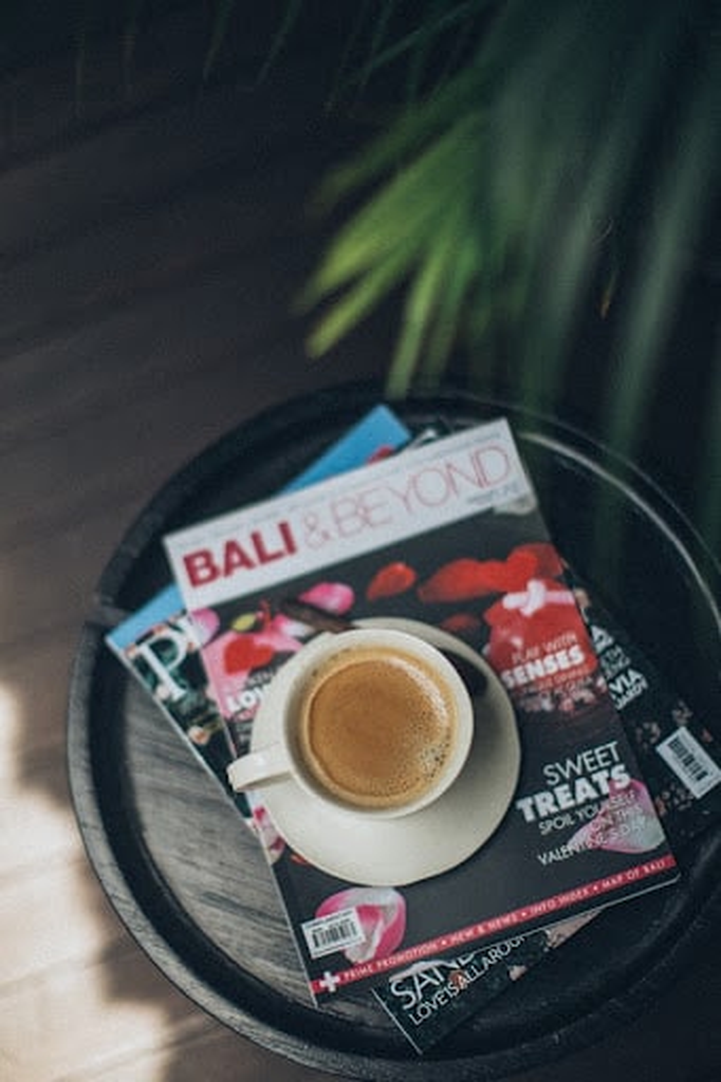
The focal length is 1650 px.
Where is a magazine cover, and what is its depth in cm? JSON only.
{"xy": [508, 616], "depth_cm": 91.1}
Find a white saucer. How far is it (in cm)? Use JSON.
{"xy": [413, 831], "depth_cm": 86.5}
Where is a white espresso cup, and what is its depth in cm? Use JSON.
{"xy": [364, 723], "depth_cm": 86.8}
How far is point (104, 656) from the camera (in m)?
0.933
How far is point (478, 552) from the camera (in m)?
0.922
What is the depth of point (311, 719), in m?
0.867
